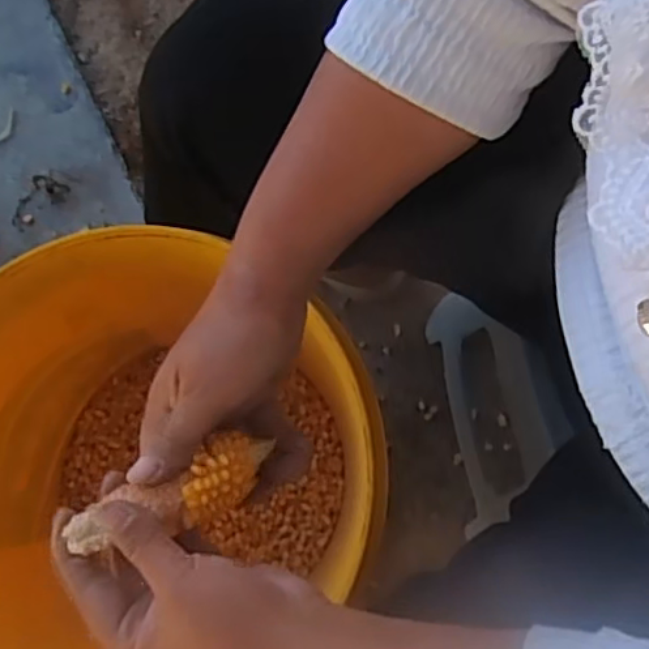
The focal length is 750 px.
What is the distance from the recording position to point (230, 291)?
0.377 metres

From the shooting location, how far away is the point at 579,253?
38.3 cm

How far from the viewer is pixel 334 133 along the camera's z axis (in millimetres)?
349

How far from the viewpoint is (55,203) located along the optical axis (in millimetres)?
848

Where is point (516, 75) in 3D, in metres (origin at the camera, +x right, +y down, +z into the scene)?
(0.093, -0.123, 0.353)

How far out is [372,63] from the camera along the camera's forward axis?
1.114 ft

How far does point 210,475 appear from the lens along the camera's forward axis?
37.9 centimetres

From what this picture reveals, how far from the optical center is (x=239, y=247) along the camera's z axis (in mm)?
380

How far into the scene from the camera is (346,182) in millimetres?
356

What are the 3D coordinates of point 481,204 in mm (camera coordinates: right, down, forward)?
(94, -75, 450)

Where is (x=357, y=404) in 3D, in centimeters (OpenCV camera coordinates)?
(1.9, 4.3, 46.8)

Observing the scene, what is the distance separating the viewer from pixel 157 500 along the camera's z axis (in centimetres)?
37.7
